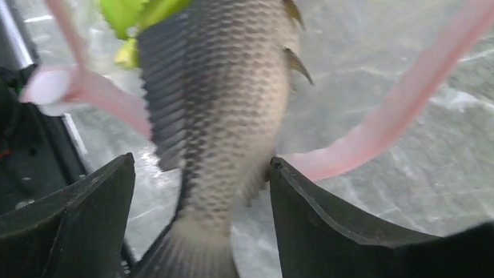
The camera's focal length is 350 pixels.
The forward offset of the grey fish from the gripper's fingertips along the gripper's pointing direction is 2.9 centimetres.
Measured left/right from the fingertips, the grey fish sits 0.7 centimetres to the right.
